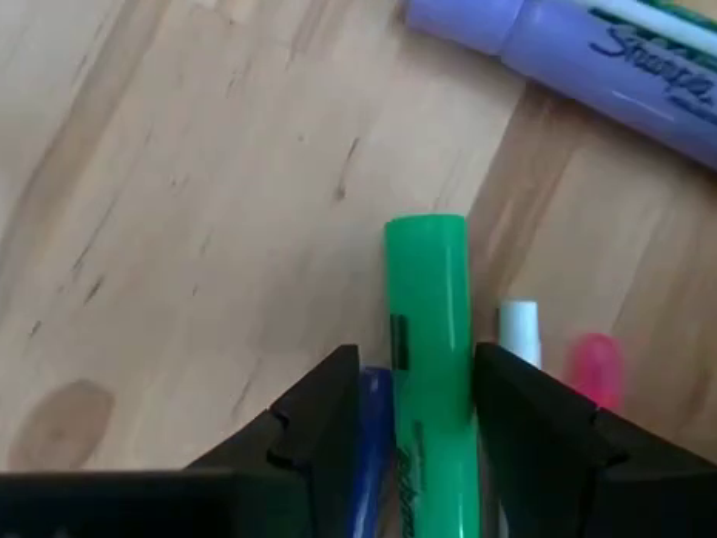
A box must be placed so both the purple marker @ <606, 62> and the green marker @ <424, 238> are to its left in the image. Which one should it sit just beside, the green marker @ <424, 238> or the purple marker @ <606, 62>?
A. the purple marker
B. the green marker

A. the purple marker

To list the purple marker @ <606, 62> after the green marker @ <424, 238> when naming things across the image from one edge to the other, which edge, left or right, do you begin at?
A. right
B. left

B. left

